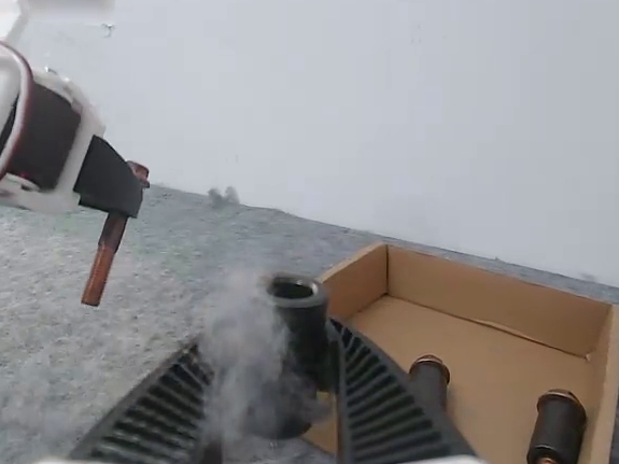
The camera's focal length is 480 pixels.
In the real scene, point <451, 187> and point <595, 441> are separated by 26.8 centimeters, point to point.
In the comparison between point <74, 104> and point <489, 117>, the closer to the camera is point <74, 104>.
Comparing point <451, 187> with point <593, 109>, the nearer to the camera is point <593, 109>.
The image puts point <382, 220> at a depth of 45.7 centimeters.
